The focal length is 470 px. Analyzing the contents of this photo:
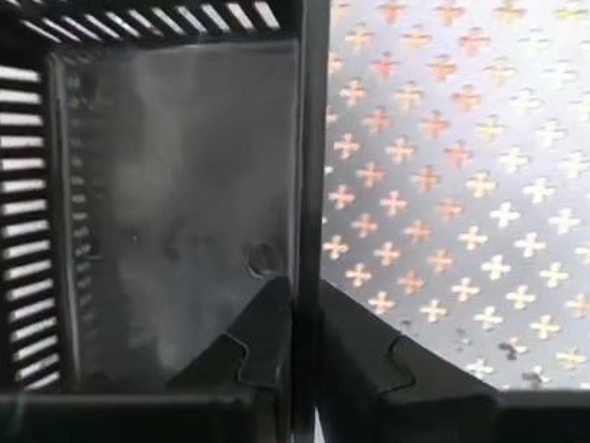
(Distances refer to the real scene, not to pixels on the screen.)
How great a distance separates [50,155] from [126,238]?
1.64 inches

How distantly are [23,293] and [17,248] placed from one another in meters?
0.016

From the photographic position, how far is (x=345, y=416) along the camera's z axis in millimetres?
76

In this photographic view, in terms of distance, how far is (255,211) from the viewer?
0.167m

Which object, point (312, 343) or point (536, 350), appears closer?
point (312, 343)

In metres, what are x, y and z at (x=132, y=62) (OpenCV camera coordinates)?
(-0.059, -0.058, 0.164)

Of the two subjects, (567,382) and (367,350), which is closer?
(367,350)

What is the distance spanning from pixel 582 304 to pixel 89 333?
0.263 meters

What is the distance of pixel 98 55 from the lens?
0.537ft

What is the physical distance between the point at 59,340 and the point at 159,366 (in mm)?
40

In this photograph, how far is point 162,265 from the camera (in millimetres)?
175

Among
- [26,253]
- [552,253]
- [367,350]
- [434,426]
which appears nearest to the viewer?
[434,426]

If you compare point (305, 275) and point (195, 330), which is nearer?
point (305, 275)

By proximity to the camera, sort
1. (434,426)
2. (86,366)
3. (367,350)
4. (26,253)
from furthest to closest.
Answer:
(86,366), (26,253), (367,350), (434,426)

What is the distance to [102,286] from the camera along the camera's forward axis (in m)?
0.178

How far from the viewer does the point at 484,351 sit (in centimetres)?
28.3

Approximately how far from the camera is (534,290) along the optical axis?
0.278 metres

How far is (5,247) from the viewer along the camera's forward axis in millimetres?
152

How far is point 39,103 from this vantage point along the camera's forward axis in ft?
0.524

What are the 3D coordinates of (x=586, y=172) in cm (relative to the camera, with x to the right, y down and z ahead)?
(15.7, -2.6, 26.3)

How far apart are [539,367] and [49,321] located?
26.4cm

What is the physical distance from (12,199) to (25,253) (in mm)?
20

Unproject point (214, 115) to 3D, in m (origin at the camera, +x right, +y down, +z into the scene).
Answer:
(-0.029, -0.038, 0.164)
